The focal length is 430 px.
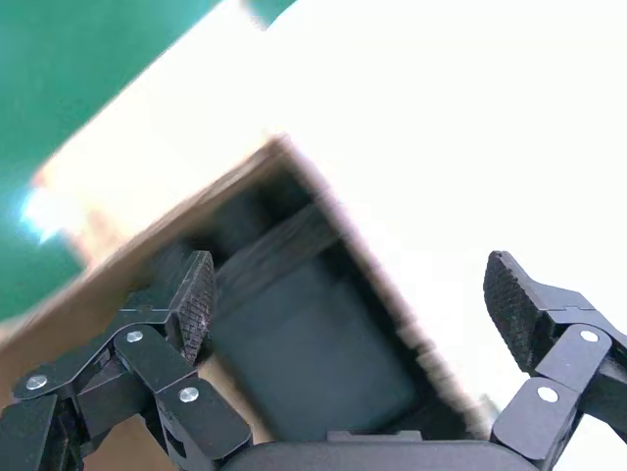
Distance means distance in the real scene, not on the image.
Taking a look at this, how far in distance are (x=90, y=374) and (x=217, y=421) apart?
39 mm

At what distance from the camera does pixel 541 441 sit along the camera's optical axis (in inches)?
2.89

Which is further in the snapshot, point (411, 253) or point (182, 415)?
point (411, 253)

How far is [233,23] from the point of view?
0.40m

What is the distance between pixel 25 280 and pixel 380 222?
376mm

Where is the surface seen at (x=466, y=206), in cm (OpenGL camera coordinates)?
(14.9, 2.8, -41.3)

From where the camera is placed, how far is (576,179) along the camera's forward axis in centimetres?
40.2

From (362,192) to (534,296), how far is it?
0.982 feet

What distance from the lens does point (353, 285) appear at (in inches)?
17.36

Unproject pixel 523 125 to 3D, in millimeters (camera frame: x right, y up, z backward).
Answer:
(197, 103, -397)

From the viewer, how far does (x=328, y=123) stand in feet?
1.34

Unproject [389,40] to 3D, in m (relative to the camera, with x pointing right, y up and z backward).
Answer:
(0.070, 0.179, -0.392)

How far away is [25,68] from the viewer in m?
0.41

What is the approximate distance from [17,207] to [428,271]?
0.42 metres

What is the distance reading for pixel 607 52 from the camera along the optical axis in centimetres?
38.3

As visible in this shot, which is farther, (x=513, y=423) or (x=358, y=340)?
(x=358, y=340)

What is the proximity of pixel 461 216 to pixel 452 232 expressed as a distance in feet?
0.06

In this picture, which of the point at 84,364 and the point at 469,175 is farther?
the point at 469,175

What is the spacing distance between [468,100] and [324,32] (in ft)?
0.48

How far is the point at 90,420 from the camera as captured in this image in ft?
0.32

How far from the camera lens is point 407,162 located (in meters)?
0.41
